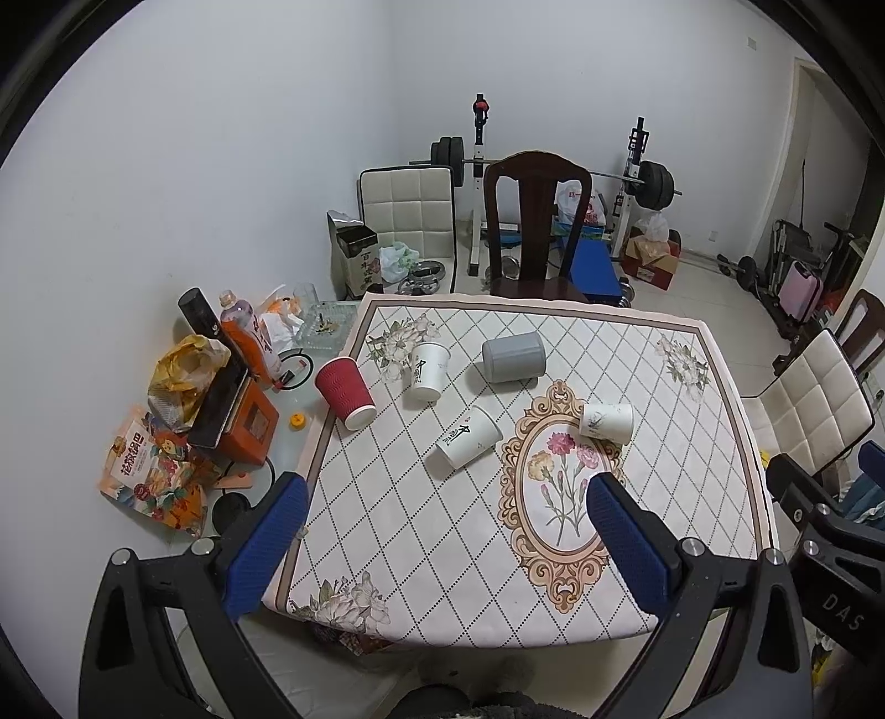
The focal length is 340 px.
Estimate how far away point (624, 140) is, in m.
1.605
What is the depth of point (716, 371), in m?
0.619
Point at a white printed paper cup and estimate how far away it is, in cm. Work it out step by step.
Position in the image: (428, 358)
Opposite edges: (428, 401), (430, 342)
Apparent span = √((430 − 428)² + (401 − 342)²) = 59 px
Real span ≈ 10.5 cm
Depth = focal length × real span ÷ apparent span = 340 × 10.5 ÷ 59 = 60.5 cm
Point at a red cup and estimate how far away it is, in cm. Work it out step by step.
Position in the image: (339, 383)
Opposite edges: (329, 361), (362, 427)
Apparent span = √((362 − 329)² + (427 − 361)²) = 74 px
Real span ≈ 12.9 cm
Depth = focal length × real span ÷ apparent span = 340 × 12.9 ÷ 74 = 59.3 cm
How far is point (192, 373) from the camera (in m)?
0.478
